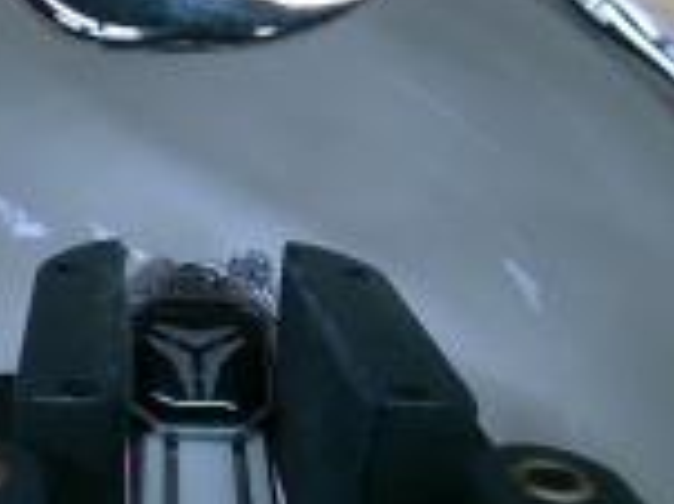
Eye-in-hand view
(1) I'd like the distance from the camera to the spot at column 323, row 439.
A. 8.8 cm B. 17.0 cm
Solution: A
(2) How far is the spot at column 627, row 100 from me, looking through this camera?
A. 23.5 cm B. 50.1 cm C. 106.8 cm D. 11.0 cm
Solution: D
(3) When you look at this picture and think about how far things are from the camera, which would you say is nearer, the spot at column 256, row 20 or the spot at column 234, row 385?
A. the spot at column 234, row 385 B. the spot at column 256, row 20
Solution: B
